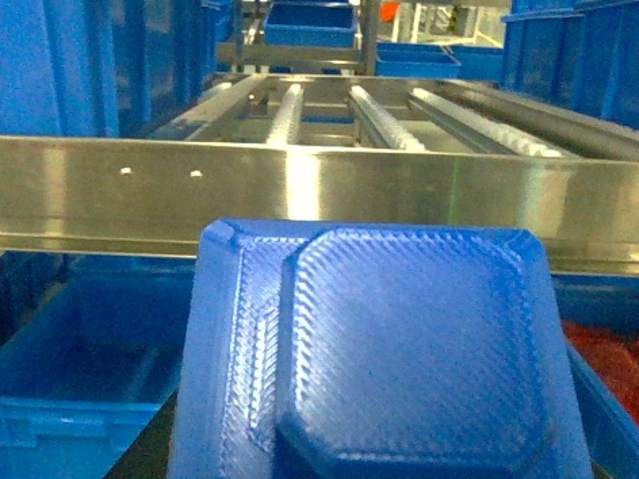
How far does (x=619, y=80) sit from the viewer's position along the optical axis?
0.74 meters

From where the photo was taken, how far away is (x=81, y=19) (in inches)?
15.99

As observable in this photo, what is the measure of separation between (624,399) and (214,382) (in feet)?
3.41

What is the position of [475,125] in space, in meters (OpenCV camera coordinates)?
(0.233, -0.171, 0.833)

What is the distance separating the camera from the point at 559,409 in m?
0.06

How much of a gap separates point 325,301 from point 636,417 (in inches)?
39.35

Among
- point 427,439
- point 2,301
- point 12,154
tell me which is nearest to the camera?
point 427,439

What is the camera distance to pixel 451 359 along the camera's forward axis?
61 millimetres

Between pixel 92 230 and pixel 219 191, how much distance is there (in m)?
0.11

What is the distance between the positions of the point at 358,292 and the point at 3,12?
17.38 inches

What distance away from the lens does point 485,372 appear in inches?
2.37

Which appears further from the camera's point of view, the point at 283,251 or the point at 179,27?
the point at 179,27

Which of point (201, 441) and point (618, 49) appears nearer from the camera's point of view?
point (201, 441)

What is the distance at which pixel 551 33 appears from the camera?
100.9cm

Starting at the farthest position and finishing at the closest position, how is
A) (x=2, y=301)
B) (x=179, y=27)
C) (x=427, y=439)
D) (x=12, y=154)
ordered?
(x=2, y=301), (x=179, y=27), (x=12, y=154), (x=427, y=439)

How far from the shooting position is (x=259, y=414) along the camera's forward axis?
61mm

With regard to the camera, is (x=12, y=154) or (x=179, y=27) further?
(x=179, y=27)

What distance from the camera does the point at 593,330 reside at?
1092mm

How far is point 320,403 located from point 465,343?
0.02 m

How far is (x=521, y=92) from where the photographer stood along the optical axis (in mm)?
1132

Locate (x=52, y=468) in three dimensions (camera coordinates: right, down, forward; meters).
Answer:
(-0.380, 0.327, 0.753)

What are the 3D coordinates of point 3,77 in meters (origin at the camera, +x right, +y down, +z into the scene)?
(-0.242, -0.124, 0.414)

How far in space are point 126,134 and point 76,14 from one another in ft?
0.36
